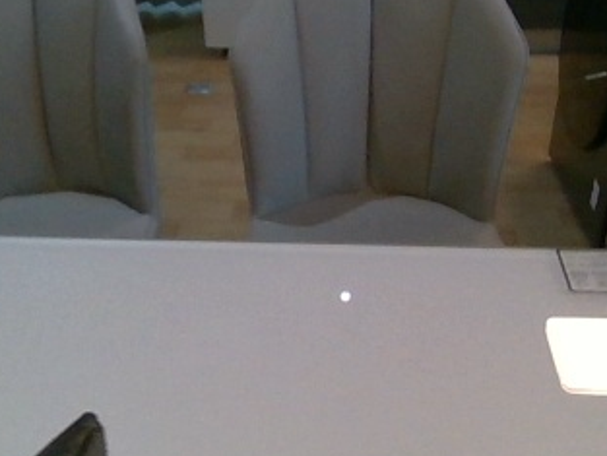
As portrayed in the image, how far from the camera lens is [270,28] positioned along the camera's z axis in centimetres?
117.3

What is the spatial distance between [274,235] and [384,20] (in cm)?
38.6

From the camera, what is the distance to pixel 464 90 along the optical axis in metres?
1.193

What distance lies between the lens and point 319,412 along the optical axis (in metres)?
0.604

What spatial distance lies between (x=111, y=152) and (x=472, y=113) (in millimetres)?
615

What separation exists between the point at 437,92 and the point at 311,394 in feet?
2.393

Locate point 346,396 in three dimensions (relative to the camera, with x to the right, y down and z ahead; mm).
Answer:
(34, 137, 619)

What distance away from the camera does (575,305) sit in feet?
2.379

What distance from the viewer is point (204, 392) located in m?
0.624

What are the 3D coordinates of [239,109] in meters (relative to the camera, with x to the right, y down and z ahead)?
(-0.100, -0.184, 1.219)

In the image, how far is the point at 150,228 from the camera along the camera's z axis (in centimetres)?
141.1

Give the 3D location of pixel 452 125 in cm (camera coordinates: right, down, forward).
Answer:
(23.5, -16.1, 123.1)

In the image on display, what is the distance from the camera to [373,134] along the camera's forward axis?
4.284ft

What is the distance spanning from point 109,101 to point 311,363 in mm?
788

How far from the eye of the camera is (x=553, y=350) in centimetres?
67.0

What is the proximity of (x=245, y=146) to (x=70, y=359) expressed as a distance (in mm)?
656

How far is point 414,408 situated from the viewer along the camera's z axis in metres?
0.608

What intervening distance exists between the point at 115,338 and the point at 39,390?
8.4 centimetres
